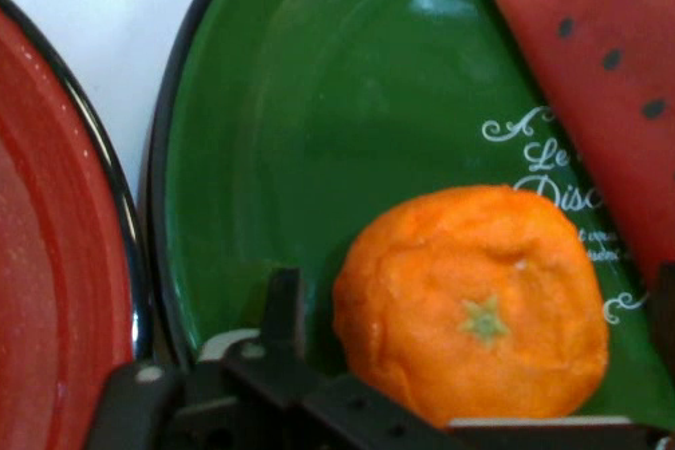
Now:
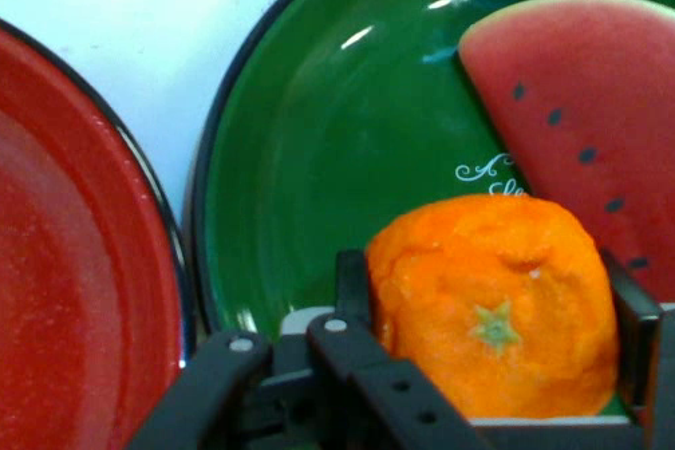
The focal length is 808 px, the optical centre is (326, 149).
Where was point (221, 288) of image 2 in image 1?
[185, 274]
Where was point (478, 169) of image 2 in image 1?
[511, 126]
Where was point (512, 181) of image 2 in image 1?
[552, 141]
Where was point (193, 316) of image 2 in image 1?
[148, 306]
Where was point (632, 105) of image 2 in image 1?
out of view
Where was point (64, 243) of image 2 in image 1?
out of view
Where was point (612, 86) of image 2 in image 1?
out of view
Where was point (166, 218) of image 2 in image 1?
[114, 184]
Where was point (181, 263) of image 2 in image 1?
[133, 238]
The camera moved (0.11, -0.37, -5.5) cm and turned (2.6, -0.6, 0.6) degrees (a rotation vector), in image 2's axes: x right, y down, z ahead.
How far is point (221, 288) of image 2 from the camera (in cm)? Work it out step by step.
Same point in image 1: (185, 274)
Lens distortion: small
Without the rotation = (185, 274) rotated by (-2.6, 0.6, -0.6) degrees = (194, 313)
Disparity in x = 194 - 221 = -27 px
Pixels from centre = 194 - 326 = -132 px
Depth = (focal length * move right - pixels from centre * move ahead) / disparity = (808 * 0.11 - (-132) * (-5.5)) / (-27) = (88.88 - 726) / (-27) = -637.12 / (-27) = 23.6 cm
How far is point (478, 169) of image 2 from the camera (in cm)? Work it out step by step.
Same point in image 1: (511, 126)
Lens distortion: small
Without the rotation = (511, 126) rotated by (-2.6, 0.6, -0.6) degrees = (520, 161)
Disparity in x = 520 - 478 = 42 px
Pixels from centre = 520 - 326 = 194 px
Depth = (focal length * move right - pixels from centre * move ahead) / disparity = (808 * 0.11 - 194 * (-5.5)) / 42 = (88.88 - (-1067)) / 42 = 1155.88 / 42 = 27.5 cm
